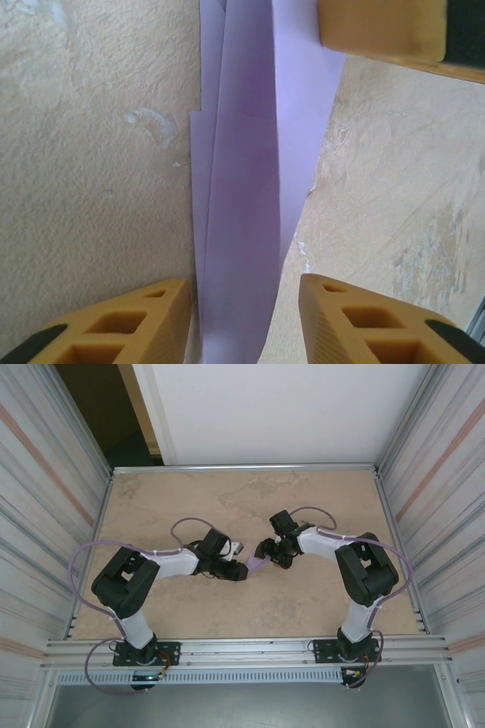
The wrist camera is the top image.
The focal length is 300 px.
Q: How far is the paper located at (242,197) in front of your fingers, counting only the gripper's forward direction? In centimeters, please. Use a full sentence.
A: Along the gripper's pointing direction, the paper located at (242,197) lies ahead of the fingertips by 1.3 centimeters.
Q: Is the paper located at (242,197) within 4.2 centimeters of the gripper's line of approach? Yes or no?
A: yes
